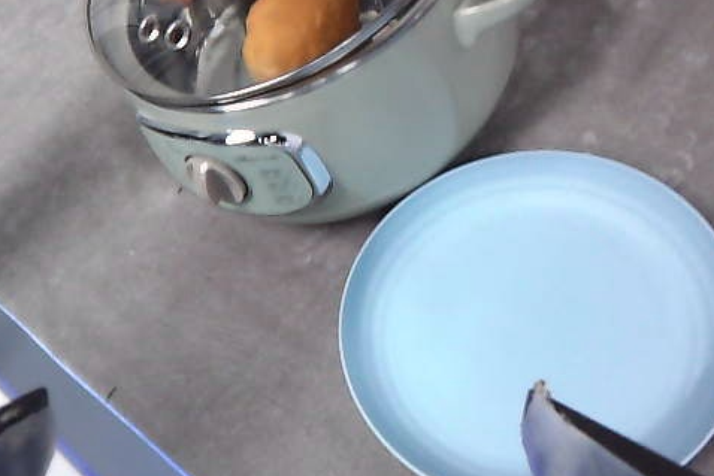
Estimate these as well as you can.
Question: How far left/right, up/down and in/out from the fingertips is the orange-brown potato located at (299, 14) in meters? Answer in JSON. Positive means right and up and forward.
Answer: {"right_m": 0.006, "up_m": 0.073, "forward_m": 0.307}

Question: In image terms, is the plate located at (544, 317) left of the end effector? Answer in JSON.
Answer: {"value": false}

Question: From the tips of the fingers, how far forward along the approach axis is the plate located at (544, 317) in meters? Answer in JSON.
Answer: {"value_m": 0.222}

